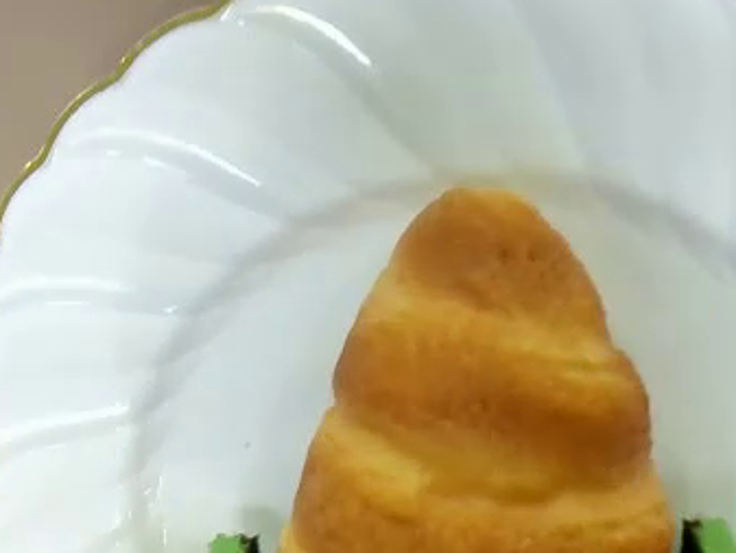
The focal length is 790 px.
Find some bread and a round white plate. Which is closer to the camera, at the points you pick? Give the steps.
Bread: pixel (475, 519), depth ≈ 10.8 cm
Round white plate: pixel (171, 232), depth ≈ 12.9 cm
Comparison: 10.8 < 12.9
Closer to the camera: bread
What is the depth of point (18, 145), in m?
0.136
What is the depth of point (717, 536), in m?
0.134
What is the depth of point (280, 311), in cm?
13.5
